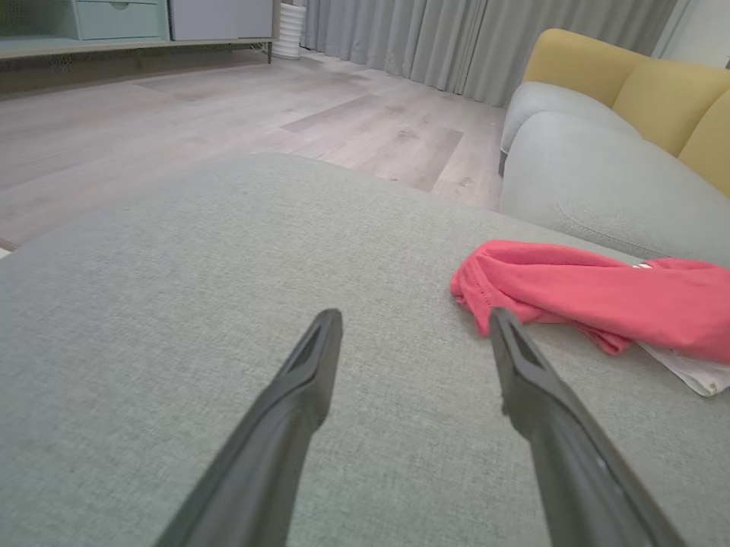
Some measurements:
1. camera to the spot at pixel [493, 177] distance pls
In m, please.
1.705 metres
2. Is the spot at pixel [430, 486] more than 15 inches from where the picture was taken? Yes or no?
no
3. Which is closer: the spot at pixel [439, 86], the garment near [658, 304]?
the garment near [658, 304]
